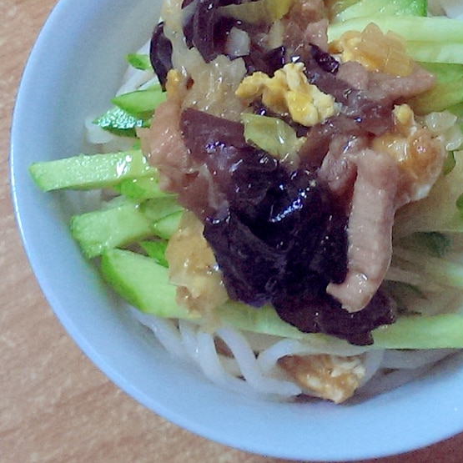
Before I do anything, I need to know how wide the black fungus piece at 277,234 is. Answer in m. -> About 0.035 metres
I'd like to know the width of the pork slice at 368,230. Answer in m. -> About 0.011 metres
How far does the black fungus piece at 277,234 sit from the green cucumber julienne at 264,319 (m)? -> About 0.035 metres
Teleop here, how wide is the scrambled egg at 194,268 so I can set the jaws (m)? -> About 0.013 metres
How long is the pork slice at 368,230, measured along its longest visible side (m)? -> About 0.041 metres
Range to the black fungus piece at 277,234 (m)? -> About 0.276 metres
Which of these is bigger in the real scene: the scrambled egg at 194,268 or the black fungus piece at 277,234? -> The black fungus piece
